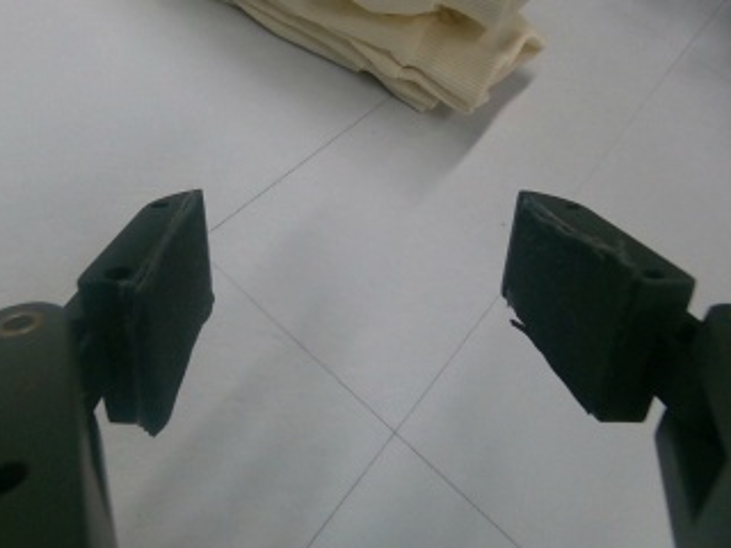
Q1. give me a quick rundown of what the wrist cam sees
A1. Two dark gripper fingers are apart over a pale surface marked with thin crossing lines. A cream ribbed fabric item sits in layers at the top edge, partly cut off by the frame.

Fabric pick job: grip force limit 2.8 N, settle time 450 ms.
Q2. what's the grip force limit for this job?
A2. The grip force limit is 2.8 N.

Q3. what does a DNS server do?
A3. It translates domain names into IP addresses.

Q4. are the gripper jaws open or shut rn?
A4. The jaws are open, with nothing between them.

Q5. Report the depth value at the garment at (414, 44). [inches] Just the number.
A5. 8.6

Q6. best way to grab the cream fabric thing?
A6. Pinch the layers together gently

